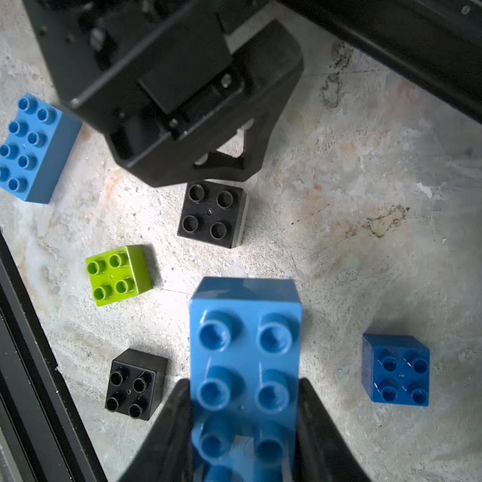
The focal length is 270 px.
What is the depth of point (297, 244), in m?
0.18
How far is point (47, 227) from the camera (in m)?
0.20
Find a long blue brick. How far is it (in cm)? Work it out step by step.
Pixel: (244, 313)
Opposite edges: (190, 379), (297, 379)
Size in the image = 297 − 190 = 107 px
Physical size ≈ 2.9 cm
Distance = focal length × physical size / size in the image = 270 × 2.9 / 107 = 7.3 cm
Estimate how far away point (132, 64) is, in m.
0.07
